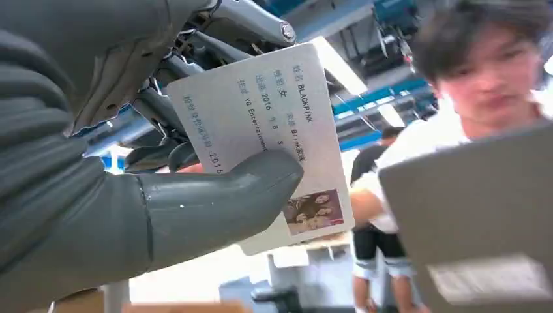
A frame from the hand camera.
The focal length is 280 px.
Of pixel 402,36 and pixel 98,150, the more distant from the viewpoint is pixel 98,150.
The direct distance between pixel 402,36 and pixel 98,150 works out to 3.43 m.
